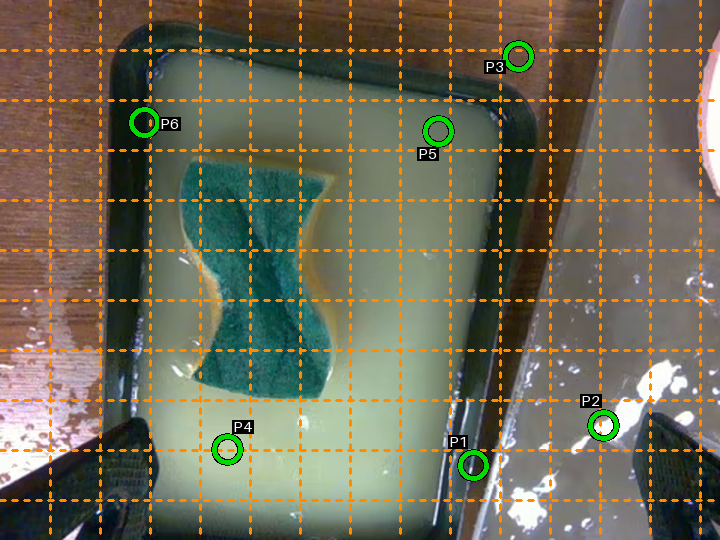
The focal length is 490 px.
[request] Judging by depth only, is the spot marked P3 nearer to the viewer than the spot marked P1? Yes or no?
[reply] yes
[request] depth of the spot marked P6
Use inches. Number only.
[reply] 9.2
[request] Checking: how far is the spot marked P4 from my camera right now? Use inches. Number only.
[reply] 11.0
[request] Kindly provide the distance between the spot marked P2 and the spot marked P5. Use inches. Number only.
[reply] 8.4
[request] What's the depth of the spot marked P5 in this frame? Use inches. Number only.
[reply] 9.7
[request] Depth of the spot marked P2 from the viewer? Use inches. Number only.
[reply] 11.8
